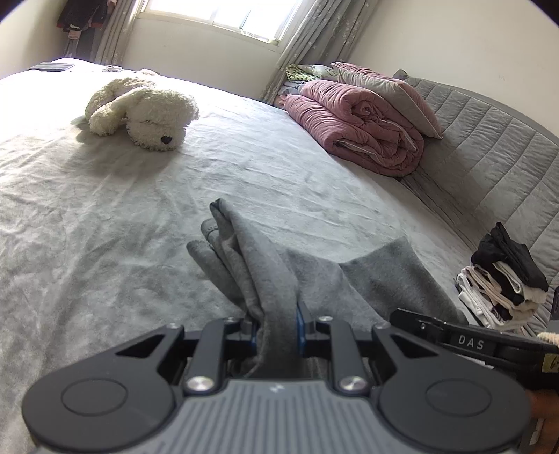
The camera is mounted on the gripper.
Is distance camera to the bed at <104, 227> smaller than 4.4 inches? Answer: No
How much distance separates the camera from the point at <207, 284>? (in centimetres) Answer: 24.4 centimetres
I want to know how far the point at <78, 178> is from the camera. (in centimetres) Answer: 26.9 centimetres
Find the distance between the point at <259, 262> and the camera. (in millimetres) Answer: 148 millimetres
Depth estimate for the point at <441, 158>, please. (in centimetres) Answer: 98.9 centimetres
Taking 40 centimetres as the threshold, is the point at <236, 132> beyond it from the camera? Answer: Yes
